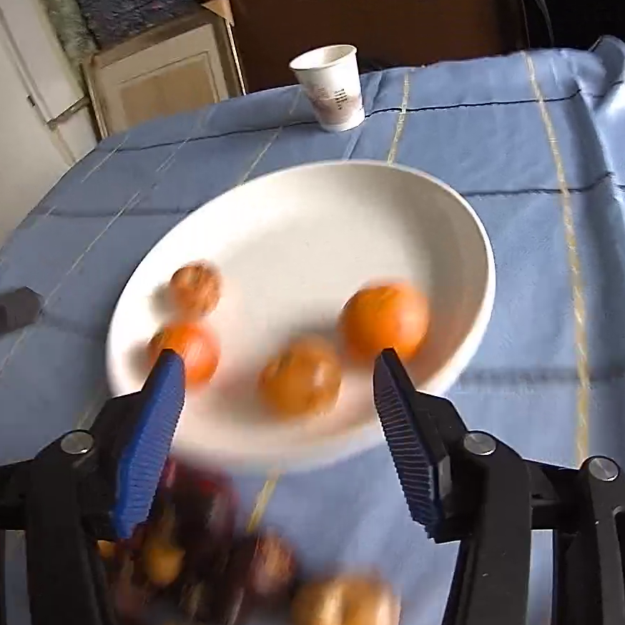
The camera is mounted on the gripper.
which direction in depth does the brown fruit at x=299, y=380 travel to get to the plate at x=296, y=239: farther from the camera or closer to it? Answer: Farther
Is the width of the brown fruit at x=299, y=380 shorter than 2 cm? (yes/no) Answer: No
hey, quick one: if someone slid the orange-brown fruit at x=383, y=316 over to the plate at x=296, y=239, would it be getting closer to the camera or farther from it? Answer: Farther
The brown fruit at x=299, y=380 doesn't move. Which direction in the frame, up or down, does the plate at x=296, y=239 have to travel to reach it? Answer: Down
